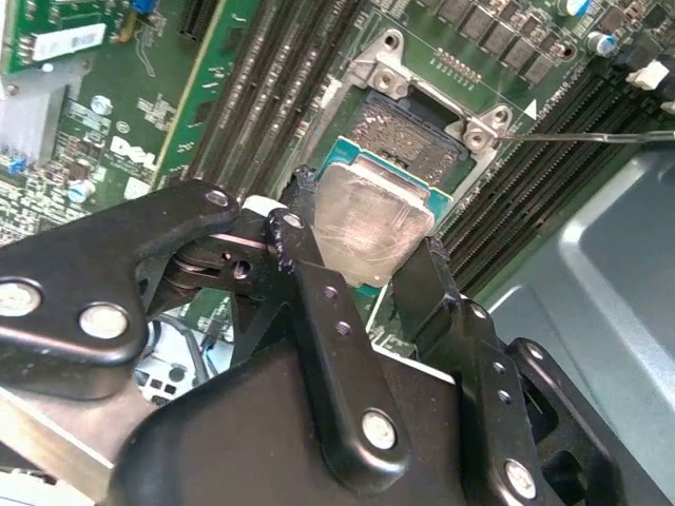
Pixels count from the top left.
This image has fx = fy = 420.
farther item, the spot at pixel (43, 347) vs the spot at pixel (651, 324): The spot at pixel (651, 324)
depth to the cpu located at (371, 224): 14.4 centimeters
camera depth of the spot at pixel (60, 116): 18.0 centimeters
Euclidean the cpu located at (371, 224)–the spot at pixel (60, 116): 14.6 centimeters
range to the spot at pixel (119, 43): 16.4 centimeters
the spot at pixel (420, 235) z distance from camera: 14.6 centimeters
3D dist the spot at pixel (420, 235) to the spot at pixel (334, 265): 3.3 centimeters
